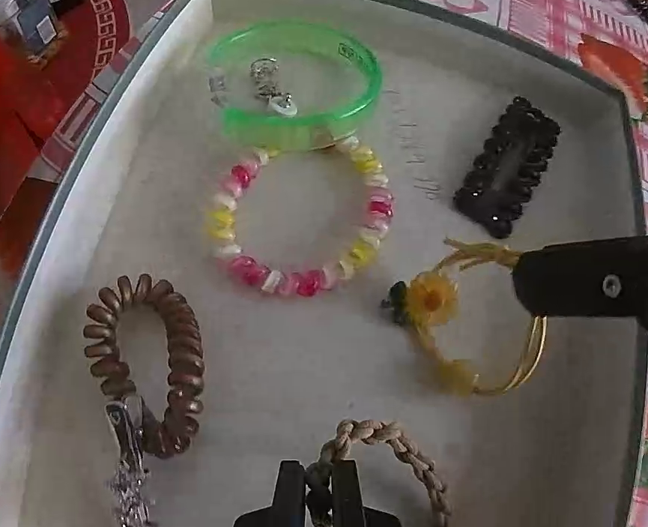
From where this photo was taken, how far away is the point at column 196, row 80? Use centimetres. 19.4 centimeters
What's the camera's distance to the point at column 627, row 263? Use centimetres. 8.8 centimeters
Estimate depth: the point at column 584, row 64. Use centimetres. 24.3 centimeters
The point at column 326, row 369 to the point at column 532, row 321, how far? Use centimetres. 8.3 centimeters
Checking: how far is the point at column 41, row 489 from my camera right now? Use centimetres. 12.7 centimeters
